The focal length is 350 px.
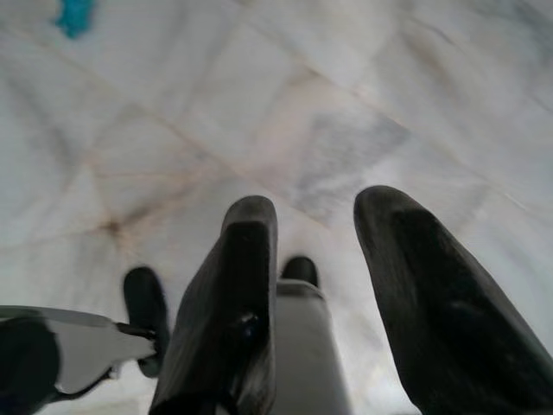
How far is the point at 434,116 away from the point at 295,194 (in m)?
0.30

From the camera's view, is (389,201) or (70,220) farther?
(70,220)

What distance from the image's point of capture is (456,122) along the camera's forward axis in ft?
2.16

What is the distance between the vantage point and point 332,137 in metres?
0.66

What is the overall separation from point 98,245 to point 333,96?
0.53 m

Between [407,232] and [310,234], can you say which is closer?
[407,232]

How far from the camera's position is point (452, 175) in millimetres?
648

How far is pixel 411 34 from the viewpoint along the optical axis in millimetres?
679

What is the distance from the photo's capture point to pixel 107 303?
0.64 meters

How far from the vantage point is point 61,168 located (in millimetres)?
672

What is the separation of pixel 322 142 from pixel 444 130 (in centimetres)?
23.1

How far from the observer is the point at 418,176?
647 mm

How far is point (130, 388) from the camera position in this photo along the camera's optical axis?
2.096 ft

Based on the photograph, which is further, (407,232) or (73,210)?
(73,210)

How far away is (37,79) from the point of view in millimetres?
758

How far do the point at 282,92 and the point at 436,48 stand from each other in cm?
31.3

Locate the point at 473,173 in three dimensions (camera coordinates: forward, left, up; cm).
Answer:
(64.9, -36.2, 5.6)

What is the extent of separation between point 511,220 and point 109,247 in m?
0.75

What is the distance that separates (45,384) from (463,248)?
384mm

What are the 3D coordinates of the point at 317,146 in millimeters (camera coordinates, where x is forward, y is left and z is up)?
(655, -72, 106)

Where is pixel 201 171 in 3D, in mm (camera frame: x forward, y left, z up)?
(654, 145, 59)
